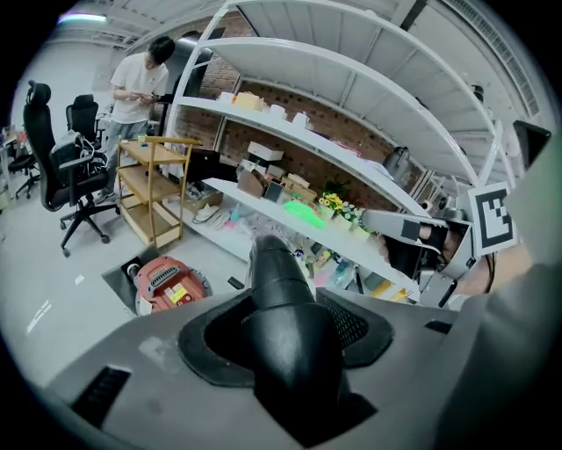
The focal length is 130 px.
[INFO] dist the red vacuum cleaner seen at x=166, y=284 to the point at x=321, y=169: 130.8 centimetres
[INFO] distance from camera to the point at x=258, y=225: 119.8 centimetres
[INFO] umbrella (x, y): not visible
